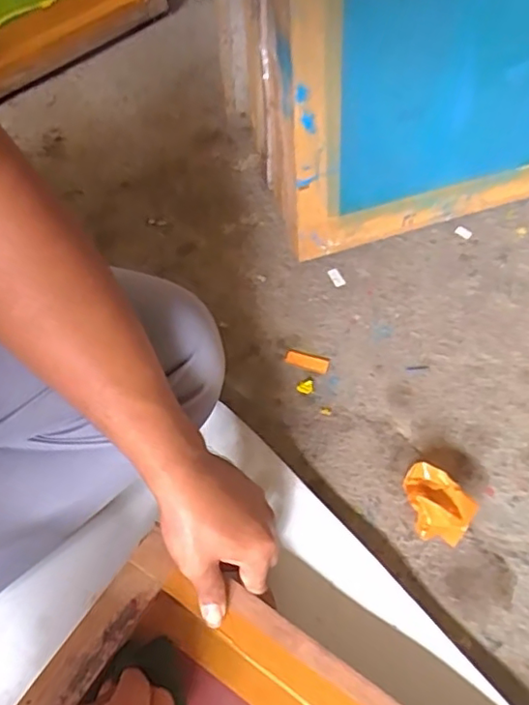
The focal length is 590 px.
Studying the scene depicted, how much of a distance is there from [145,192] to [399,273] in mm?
334

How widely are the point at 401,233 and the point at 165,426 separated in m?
0.423

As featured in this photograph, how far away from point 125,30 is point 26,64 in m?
0.162

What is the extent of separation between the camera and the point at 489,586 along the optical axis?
534 mm

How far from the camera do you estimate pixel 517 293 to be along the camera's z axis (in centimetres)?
68.0

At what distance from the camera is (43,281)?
35.8 centimetres

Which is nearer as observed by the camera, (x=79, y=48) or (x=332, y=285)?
(x=332, y=285)

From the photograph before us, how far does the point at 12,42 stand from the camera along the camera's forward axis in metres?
0.782

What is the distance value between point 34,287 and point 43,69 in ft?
1.989

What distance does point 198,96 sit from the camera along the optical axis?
31.87 inches

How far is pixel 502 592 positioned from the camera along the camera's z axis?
53.1 cm

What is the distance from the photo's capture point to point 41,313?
0.367m

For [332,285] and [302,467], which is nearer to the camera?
[302,467]

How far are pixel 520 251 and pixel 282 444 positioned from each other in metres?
0.375

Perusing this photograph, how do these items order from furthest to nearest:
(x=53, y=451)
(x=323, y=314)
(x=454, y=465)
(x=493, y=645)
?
(x=323, y=314)
(x=454, y=465)
(x=493, y=645)
(x=53, y=451)

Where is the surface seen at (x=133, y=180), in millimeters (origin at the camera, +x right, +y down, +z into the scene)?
(-172, -226, 761)

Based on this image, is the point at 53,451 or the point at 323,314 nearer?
the point at 53,451

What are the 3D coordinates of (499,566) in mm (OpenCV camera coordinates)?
(211, 192, 543)

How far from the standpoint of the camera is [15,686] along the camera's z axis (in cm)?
47.3

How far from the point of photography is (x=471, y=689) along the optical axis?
0.485m

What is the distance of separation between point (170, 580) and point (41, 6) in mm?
761

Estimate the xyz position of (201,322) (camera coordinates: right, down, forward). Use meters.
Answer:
(-0.053, -0.025, 0.488)

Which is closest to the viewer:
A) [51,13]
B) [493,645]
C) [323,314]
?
[493,645]
